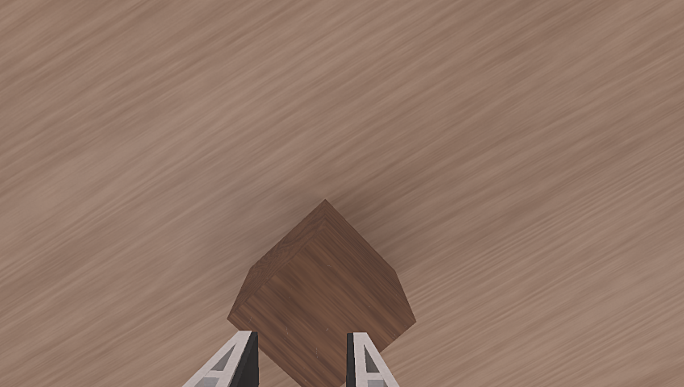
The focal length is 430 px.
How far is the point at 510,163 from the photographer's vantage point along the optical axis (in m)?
0.18

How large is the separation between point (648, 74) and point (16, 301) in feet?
0.94

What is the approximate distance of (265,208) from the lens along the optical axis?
18.3 cm

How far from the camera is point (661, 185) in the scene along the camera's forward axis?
7.38 inches

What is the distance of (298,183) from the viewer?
0.18 m

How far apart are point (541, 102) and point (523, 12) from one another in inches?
1.46

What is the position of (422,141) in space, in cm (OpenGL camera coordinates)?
(3.4, 2.2, -18.0)

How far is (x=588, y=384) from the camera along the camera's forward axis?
20.7cm

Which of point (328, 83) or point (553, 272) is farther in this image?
point (553, 272)

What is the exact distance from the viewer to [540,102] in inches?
7.01

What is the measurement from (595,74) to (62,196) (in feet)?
0.75

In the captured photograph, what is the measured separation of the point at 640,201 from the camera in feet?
0.62

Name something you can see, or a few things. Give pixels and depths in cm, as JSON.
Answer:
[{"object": "block", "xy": [320, 299], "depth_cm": 14.3}]

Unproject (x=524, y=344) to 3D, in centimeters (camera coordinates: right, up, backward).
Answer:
(8.6, -7.2, -20.1)

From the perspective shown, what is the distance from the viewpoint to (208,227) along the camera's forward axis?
18.4cm

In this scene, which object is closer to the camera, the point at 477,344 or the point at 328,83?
the point at 328,83

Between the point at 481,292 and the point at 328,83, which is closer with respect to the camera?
the point at 328,83

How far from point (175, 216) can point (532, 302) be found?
0.543 ft
